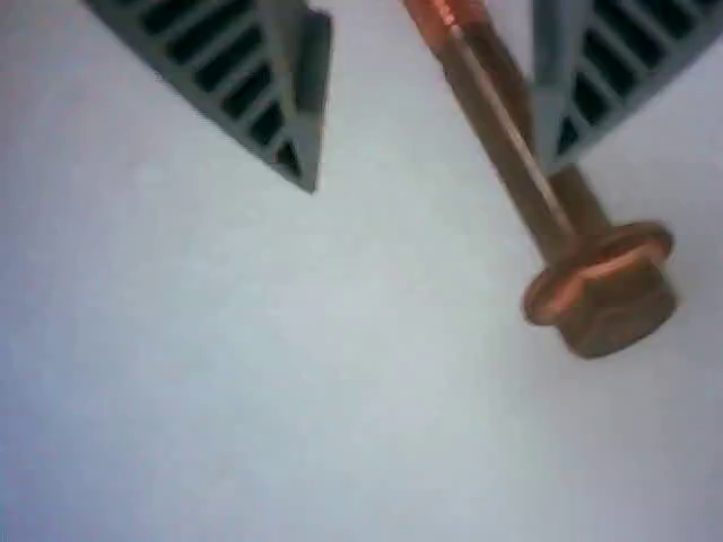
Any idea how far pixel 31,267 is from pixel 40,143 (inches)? 1.2
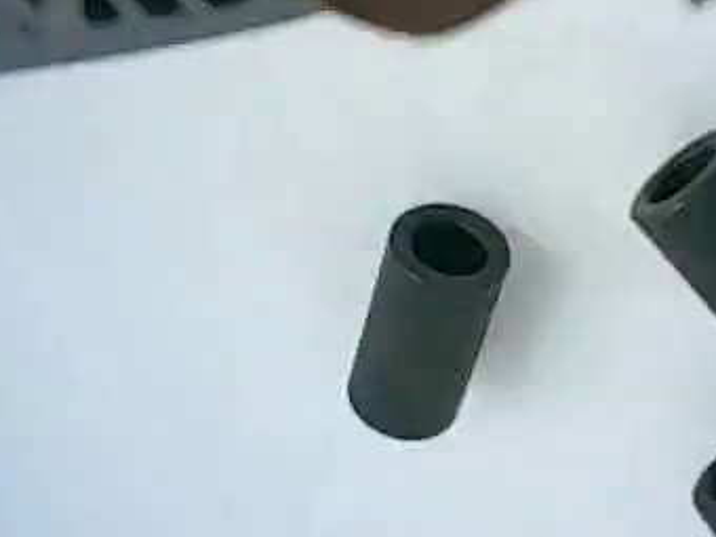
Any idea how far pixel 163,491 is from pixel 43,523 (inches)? 1.1
